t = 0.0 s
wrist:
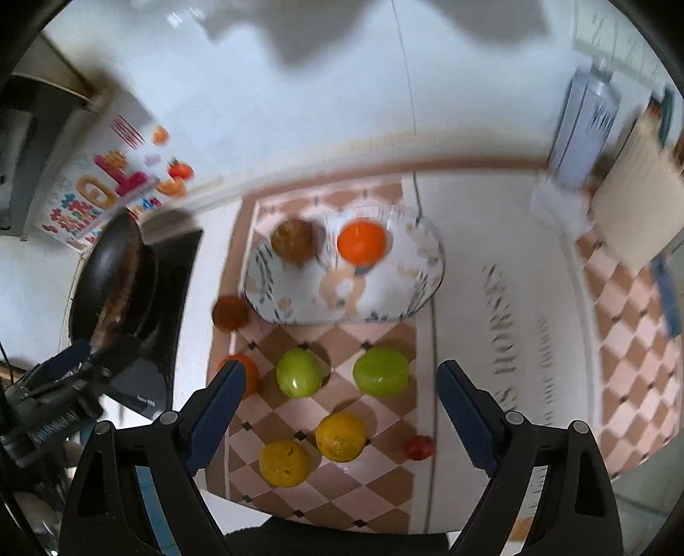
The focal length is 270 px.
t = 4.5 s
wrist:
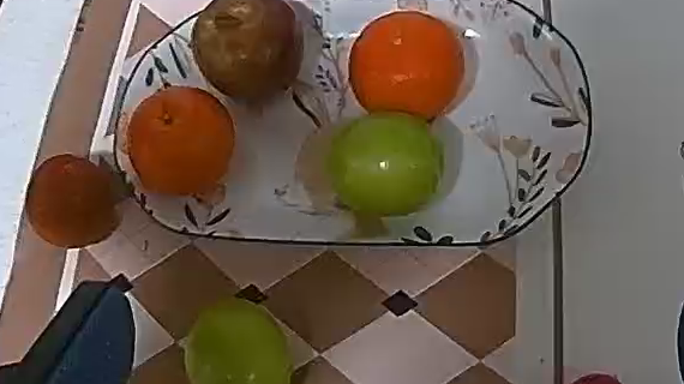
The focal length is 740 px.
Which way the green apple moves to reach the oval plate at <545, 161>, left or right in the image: right.
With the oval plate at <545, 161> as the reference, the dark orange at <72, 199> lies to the left in the picture.
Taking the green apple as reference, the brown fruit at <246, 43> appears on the left side in the photo.
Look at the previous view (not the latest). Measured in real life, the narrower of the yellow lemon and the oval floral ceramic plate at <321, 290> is the yellow lemon.
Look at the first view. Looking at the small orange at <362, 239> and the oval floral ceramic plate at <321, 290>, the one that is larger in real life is the oval floral ceramic plate.
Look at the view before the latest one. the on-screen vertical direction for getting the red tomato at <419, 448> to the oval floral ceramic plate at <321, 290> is up
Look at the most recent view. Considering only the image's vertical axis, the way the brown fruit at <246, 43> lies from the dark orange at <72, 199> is up.
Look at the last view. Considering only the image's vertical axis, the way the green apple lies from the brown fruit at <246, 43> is down.
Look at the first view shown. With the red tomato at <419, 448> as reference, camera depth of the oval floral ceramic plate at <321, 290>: farther.
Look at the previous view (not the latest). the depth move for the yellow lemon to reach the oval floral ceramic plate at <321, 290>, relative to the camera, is farther
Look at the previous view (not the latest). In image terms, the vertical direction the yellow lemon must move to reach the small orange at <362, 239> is up.
